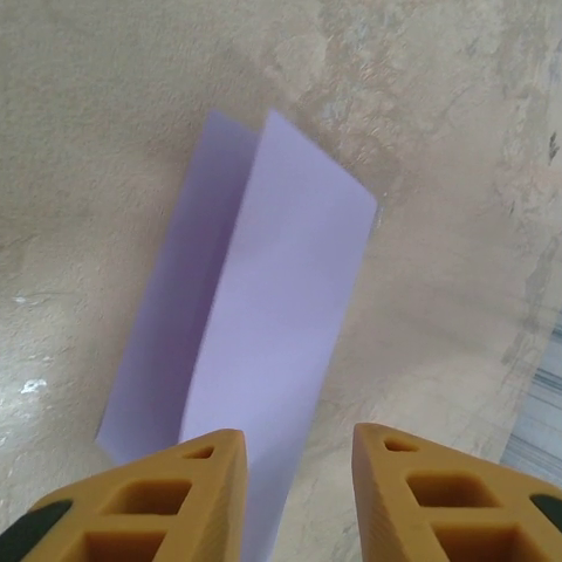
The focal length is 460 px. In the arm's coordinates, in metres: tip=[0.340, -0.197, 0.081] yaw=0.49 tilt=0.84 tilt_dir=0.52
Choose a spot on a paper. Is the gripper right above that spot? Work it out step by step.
Paper: pixel (274, 293)
Spot straight below the gripper: (131, 333)
Gap right in the image ~ 0.049 m
Gap up in the image ~ -0.002 m
Image right, in the arm's axes = (cos(yaw), sin(yaw)) = (cos(0.49), sin(0.49)) = (0.882, 0.471)
Image up, in the arm's axes = (-sin(yaw), cos(yaw)) = (-0.471, 0.882)
Move = gap right * image right + gap up * image up = 0.049 * (0.882, 0.471) + (-0.002) * (-0.471, 0.882) = (0.044, 0.021) m
New position = tip + move = (0.340, -0.197) + (0.044, 0.021) = (0.384, -0.176) m
Length of the move = sqrt(0.044**2 + 0.021**2) = 0.049 m
Lined up (within 0.02 m)? 0.049 >= 0.02, so no
